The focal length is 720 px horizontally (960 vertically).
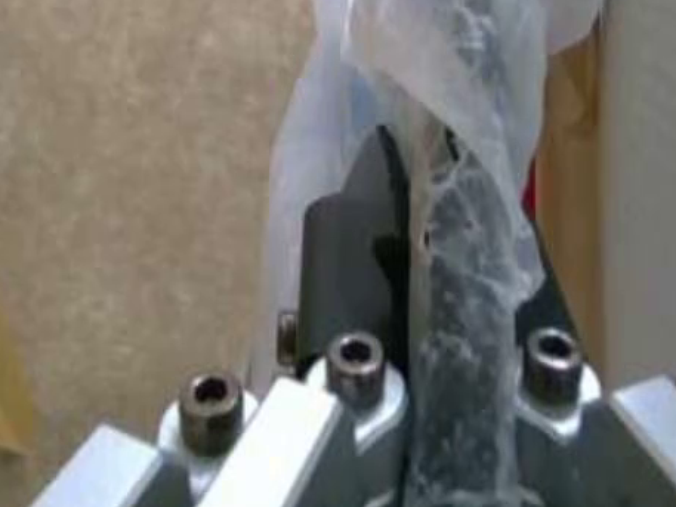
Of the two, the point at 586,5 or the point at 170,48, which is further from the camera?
the point at 170,48

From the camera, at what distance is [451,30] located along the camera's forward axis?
4.39 inches

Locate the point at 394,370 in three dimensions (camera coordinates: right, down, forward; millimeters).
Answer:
(8, 12, 106)

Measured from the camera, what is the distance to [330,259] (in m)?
0.12

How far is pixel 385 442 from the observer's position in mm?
99

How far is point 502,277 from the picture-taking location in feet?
0.36

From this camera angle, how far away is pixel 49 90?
1.871ft

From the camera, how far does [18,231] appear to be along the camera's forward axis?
0.53m

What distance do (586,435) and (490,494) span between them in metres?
0.01

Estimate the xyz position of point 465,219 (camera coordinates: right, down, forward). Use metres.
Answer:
(0.019, -0.004, 0.109)

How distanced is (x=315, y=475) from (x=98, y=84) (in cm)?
54.6

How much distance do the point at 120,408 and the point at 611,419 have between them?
1.480 feet

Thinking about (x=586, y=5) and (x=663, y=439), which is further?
(x=586, y=5)

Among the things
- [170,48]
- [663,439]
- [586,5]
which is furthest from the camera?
[170,48]

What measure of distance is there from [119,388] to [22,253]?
0.342 feet

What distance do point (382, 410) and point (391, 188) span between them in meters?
0.04

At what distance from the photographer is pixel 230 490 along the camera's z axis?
8.1cm

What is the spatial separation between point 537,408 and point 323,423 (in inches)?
1.28

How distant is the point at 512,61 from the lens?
113 millimetres

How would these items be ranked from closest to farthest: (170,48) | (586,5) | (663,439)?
(663,439)
(586,5)
(170,48)

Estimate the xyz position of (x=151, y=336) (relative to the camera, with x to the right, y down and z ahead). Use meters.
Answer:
(-0.133, 0.043, 0.521)

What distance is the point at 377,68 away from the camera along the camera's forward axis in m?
0.13
